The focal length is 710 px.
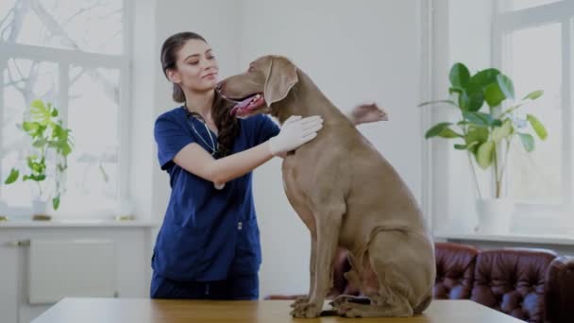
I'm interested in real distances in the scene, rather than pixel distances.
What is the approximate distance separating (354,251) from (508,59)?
102 inches

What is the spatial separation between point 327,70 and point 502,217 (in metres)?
1.49

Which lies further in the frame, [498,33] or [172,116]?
[498,33]

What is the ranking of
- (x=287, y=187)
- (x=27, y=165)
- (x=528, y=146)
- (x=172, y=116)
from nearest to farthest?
(x=287, y=187) → (x=172, y=116) → (x=528, y=146) → (x=27, y=165)

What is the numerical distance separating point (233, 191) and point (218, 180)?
165 millimetres

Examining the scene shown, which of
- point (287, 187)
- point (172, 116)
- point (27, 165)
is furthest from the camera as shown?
point (27, 165)

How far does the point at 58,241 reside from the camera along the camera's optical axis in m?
4.49

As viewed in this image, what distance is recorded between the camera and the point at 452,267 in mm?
3309

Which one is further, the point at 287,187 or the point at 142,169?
the point at 142,169

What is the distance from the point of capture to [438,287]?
3320 millimetres

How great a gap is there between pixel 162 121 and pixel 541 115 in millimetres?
2325

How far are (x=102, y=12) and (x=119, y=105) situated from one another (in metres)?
0.67

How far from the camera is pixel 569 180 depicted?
3.58 metres

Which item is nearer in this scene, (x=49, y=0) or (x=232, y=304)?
(x=232, y=304)

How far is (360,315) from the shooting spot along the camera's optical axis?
1.68 metres

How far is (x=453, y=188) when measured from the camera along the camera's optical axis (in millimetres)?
3828

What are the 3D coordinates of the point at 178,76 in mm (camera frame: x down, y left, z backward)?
(-269, 341, -2254)

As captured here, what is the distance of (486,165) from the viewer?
12.0 feet

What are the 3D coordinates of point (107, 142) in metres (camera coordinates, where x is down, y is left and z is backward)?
(-0.14, 1.28, -5.08)

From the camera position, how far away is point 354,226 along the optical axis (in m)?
1.70

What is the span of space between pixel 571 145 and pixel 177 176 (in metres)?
2.23

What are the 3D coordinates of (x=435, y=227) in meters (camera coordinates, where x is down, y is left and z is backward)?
(0.35, -0.80, -3.82)

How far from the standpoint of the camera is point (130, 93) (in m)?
5.11
